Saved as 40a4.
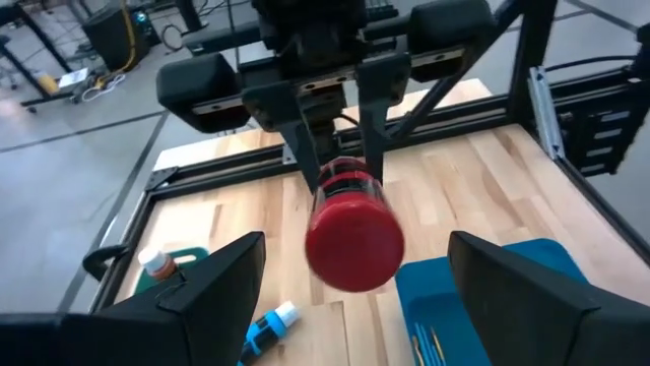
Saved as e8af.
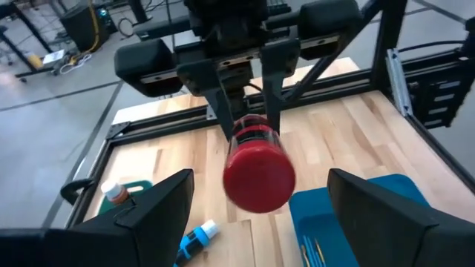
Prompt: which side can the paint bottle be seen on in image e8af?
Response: Left

